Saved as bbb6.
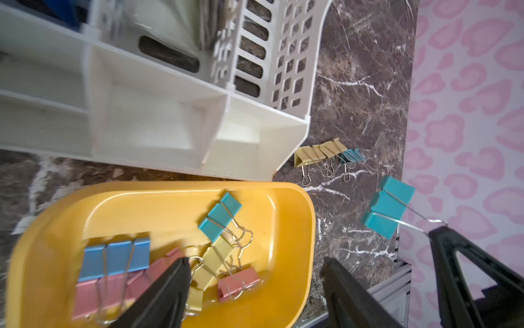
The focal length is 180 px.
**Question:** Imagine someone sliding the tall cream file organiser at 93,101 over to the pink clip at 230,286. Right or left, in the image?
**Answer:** right

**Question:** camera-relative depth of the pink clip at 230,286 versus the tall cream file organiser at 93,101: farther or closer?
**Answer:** farther

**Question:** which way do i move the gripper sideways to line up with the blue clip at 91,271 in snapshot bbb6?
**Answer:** left

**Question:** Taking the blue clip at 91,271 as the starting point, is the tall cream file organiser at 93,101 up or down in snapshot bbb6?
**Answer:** up

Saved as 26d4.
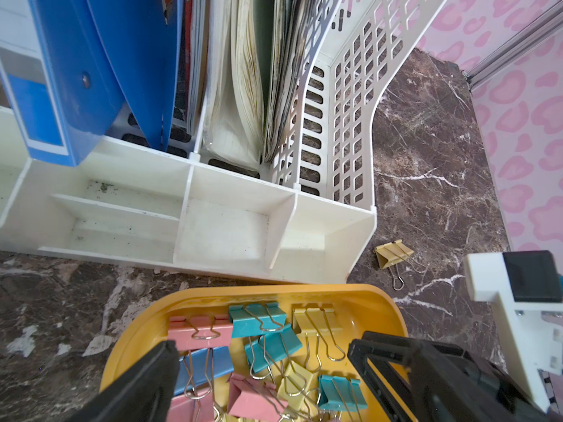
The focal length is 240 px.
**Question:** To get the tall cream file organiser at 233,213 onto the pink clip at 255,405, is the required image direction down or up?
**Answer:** down

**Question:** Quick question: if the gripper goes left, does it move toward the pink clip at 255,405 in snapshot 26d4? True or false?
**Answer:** True.

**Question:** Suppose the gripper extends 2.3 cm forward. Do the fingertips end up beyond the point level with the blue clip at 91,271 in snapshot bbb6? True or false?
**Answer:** False.

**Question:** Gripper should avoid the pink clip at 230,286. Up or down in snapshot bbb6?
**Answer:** up

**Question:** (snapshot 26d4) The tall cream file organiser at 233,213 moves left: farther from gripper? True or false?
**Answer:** True.

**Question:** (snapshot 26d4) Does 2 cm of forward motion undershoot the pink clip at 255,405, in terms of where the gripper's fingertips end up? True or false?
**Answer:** True.

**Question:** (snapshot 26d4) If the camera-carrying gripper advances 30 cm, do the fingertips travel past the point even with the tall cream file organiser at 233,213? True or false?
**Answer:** True.

